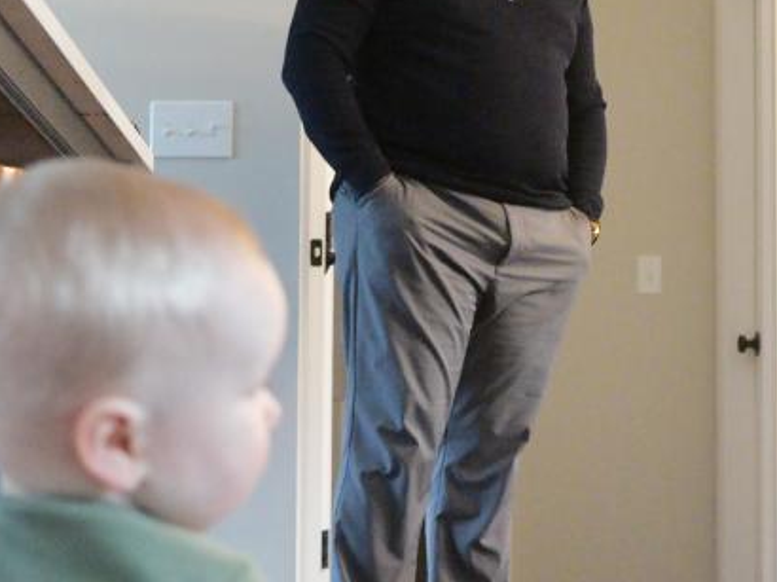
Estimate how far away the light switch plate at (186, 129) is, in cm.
327.0
